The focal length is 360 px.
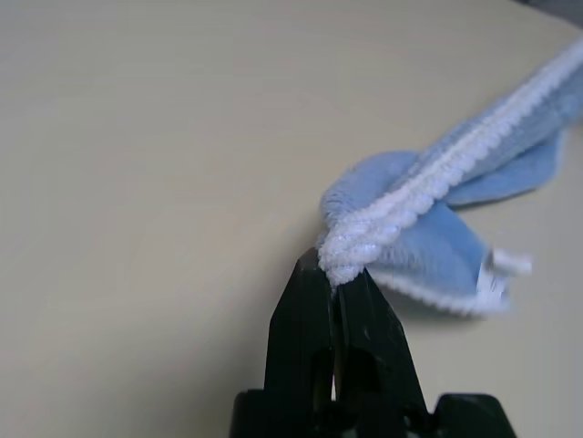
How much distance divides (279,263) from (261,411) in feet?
0.589

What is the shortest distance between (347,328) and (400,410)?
23 millimetres

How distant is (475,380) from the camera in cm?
20.5

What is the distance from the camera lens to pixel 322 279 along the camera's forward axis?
0.096 m

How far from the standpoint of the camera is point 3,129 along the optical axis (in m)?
0.294

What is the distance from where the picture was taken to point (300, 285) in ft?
0.306

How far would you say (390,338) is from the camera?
0.079 meters

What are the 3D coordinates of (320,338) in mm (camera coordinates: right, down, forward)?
(6, 25, 77)

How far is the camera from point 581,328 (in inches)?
9.38

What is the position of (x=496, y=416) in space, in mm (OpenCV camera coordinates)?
(33, 32, 58)

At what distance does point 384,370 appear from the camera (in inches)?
2.79

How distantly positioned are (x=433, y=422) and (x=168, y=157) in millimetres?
279

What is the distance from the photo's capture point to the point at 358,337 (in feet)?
0.257

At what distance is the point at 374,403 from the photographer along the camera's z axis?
60 millimetres

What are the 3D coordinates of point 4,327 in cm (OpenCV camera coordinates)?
(-15.8, 5.8, 19.6)
